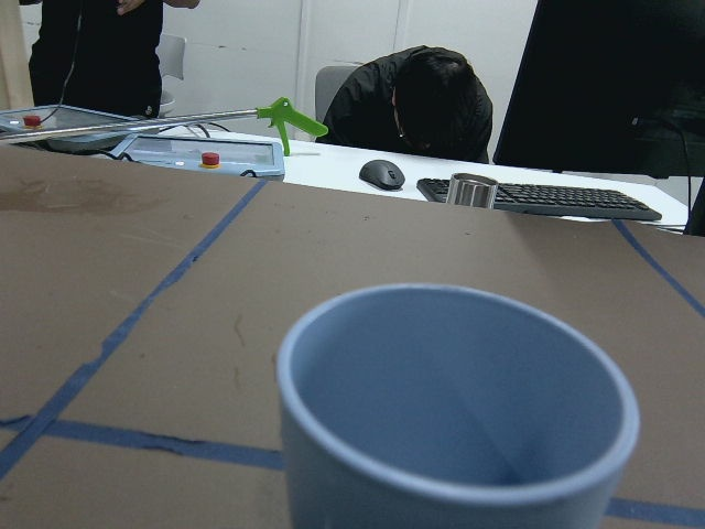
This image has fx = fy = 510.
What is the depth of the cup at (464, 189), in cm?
60.8
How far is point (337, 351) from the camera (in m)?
0.149
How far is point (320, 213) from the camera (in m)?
0.512
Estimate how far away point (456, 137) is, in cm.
124.7
